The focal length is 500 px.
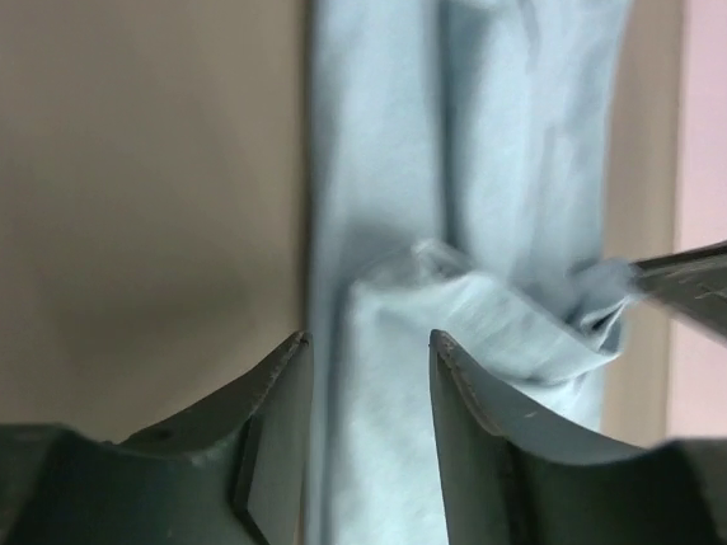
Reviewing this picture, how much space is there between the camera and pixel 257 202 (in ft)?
0.472

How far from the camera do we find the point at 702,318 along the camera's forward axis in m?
0.279

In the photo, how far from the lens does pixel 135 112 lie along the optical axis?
11.7cm

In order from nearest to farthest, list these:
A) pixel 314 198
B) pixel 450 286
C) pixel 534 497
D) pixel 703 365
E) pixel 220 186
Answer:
pixel 534 497 < pixel 220 186 < pixel 314 198 < pixel 450 286 < pixel 703 365

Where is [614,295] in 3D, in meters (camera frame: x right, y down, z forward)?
(0.143, 0.013, 0.279)

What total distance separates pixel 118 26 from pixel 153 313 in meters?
0.067

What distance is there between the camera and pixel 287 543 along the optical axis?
0.388 ft

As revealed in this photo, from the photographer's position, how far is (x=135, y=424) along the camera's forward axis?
125mm

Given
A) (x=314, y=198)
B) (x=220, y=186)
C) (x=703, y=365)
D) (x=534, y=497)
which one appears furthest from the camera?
(x=703, y=365)

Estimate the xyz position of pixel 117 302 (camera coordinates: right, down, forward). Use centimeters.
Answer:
(-5.9, 0.7, 11.8)

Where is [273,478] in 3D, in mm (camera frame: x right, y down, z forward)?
(-18, 42, 101)

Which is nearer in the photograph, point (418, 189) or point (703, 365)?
point (418, 189)

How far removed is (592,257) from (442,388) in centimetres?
22.4

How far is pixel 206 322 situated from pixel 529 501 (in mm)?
100

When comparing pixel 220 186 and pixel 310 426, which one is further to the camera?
pixel 310 426

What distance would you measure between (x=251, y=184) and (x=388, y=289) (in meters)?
0.060

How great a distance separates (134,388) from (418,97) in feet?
0.454

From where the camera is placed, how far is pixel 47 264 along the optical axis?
0.107 m

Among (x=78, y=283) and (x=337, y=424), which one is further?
(x=337, y=424)

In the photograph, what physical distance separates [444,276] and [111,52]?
0.410ft

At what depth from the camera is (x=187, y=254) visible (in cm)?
13.0

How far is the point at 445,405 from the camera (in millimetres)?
124

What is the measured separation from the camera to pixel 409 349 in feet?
0.616
